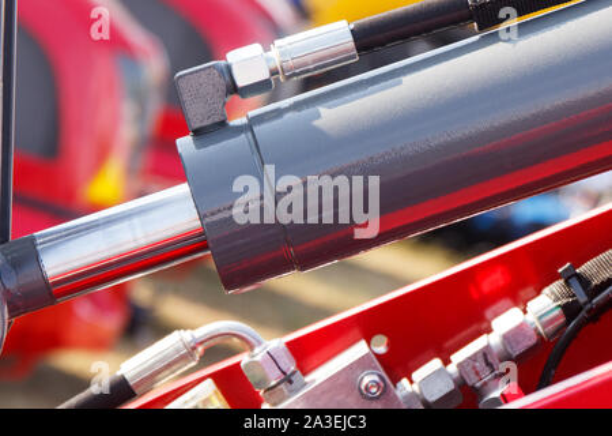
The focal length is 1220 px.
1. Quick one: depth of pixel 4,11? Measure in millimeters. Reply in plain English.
Depth: 680 mm.
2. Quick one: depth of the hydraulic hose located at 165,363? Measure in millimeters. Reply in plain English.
Depth: 794 mm.
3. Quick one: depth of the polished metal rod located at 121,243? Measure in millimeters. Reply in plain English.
Depth: 656 mm.
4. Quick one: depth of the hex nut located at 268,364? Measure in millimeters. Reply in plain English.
Depth: 766 mm.
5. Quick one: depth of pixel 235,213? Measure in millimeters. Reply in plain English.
Depth: 635 mm.
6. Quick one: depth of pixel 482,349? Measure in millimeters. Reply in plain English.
Depth: 777 mm.
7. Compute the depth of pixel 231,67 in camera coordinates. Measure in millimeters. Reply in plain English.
I'd estimate 660 mm.
